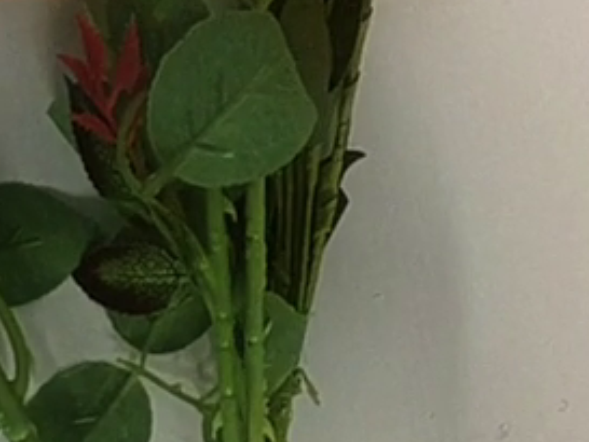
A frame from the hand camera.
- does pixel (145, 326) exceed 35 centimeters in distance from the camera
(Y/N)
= N
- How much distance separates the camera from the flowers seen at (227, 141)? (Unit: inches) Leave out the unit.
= 5.7
